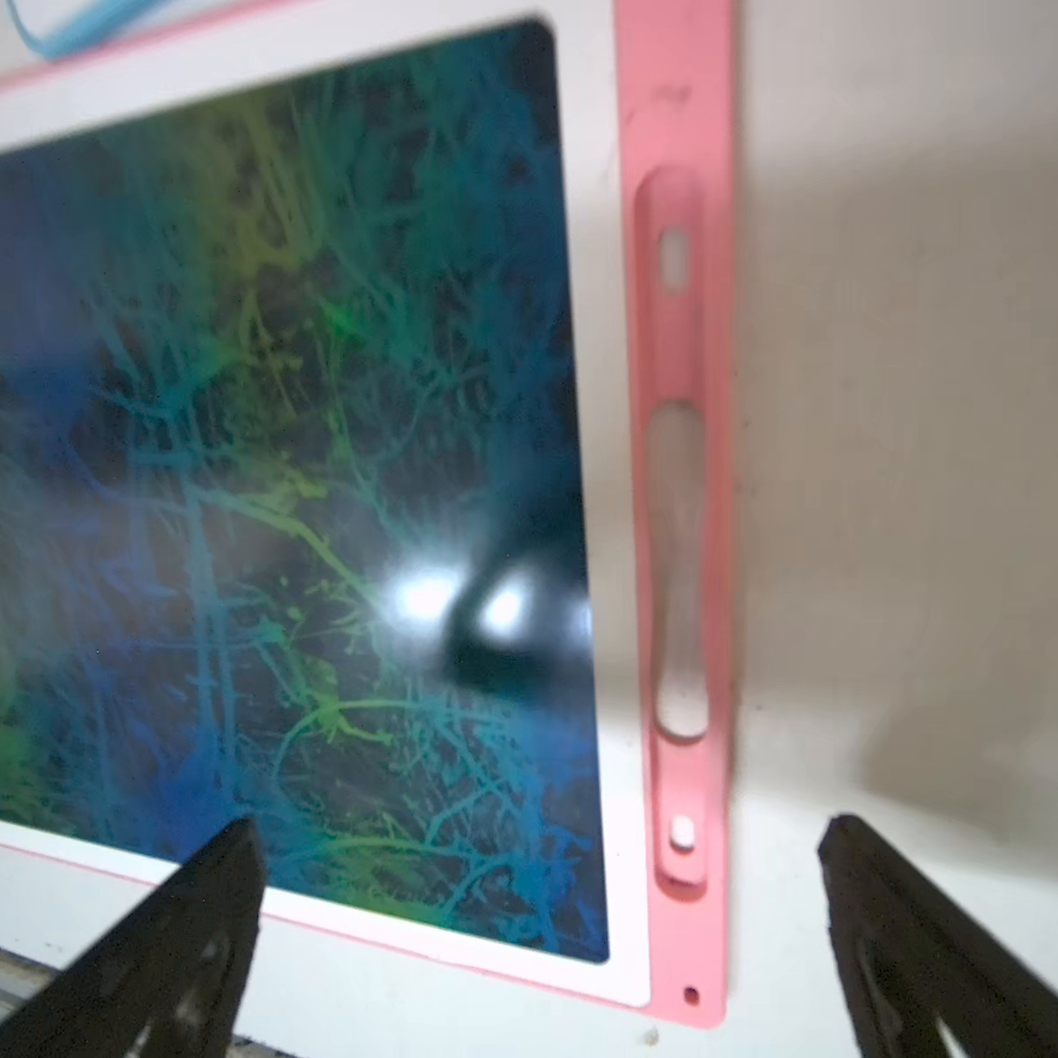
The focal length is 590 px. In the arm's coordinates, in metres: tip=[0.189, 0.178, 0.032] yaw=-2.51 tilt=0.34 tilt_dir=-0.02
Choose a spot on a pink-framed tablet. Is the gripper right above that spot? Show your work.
Pink-framed tablet: pixel (243, 501)
Spot straight below the gripper: (566, 762)
Gap right in the image ≈ -0.070 m
Gap up in the image ≈ 0.045 m
Image right, in the arm's axes = (cos(yaw), sin(yaw)) = (cos(-2.51), sin(-2.51)) = (-0.807, -0.590)
Image up, in the arm's axes = (-sin(yaw), cos(yaw)) = (0.590, -0.807)
Move = gap right × image right + gap up × image up = -0.070 × (-0.807, -0.590) + 0.045 × (0.590, -0.807) = (0.083, 0.005) m
Goal = tip + move = (0.189, 0.178) + (0.083, 0.005) = (0.272, 0.183) m
Distance to move = √(0.083² + 0.005²) = 0.083 m
Lined up (within 0.02 m)? 0.083 ≥ 0.02, so no
